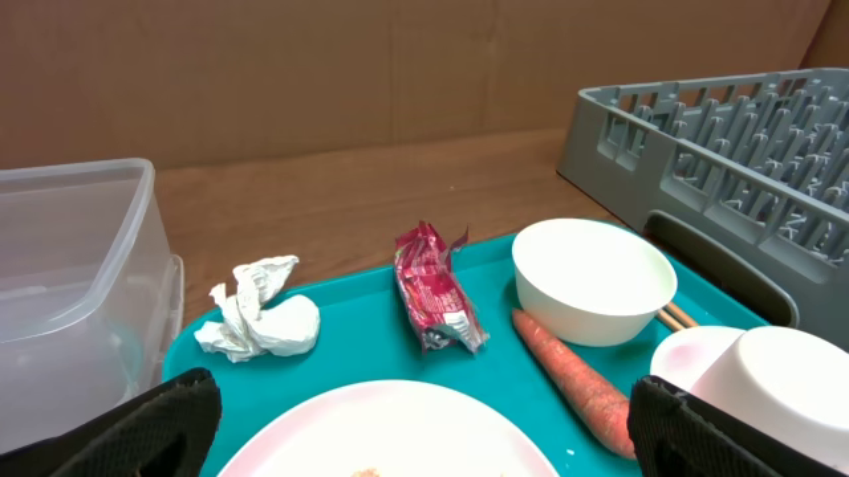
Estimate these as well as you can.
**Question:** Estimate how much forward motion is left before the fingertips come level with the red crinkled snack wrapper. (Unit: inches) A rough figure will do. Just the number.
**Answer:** 9

